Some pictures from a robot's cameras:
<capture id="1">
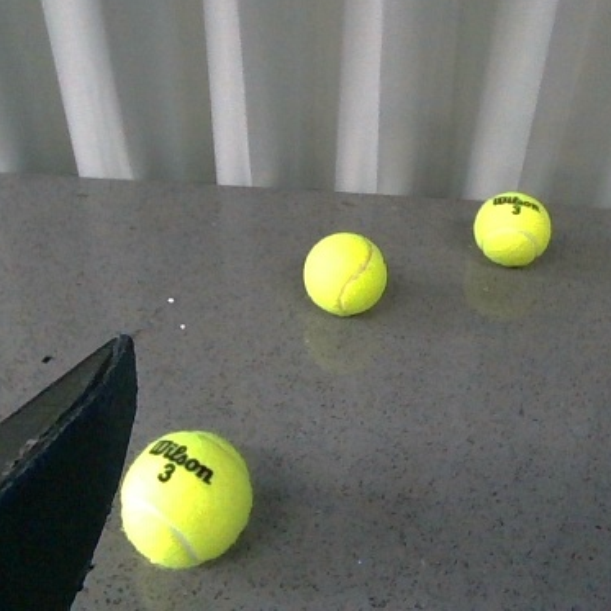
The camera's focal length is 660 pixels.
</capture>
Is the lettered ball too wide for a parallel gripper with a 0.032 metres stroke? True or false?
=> true
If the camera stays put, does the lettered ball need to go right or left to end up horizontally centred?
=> left
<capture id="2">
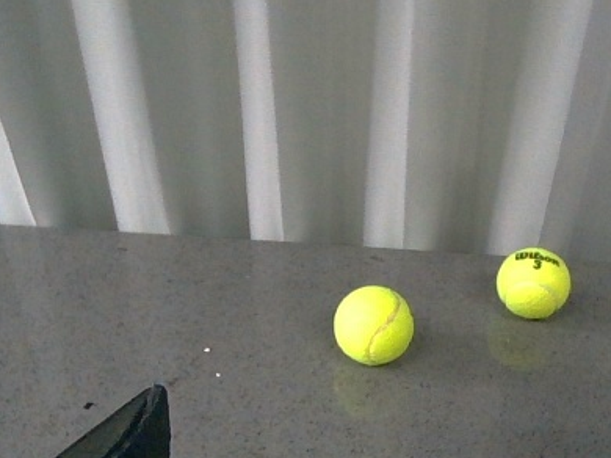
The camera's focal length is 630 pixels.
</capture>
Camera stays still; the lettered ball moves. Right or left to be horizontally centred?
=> left
